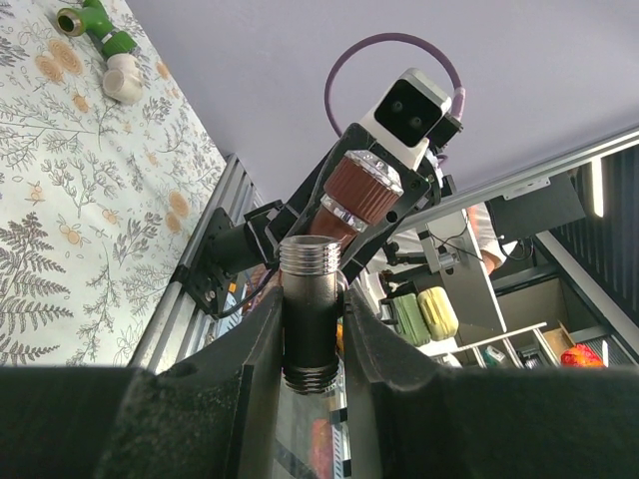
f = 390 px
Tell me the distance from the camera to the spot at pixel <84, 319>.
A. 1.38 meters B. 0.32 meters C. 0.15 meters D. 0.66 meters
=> B
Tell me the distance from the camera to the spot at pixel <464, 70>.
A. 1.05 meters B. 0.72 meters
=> B
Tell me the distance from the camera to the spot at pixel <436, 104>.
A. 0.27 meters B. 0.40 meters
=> A
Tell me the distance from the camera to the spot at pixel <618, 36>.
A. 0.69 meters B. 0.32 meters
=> A
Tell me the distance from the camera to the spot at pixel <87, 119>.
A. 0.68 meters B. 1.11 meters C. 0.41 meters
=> C
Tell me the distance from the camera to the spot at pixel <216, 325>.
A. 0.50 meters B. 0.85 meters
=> A
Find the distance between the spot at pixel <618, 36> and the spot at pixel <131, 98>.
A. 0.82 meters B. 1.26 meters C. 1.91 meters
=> A
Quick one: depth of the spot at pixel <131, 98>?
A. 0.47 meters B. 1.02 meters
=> A
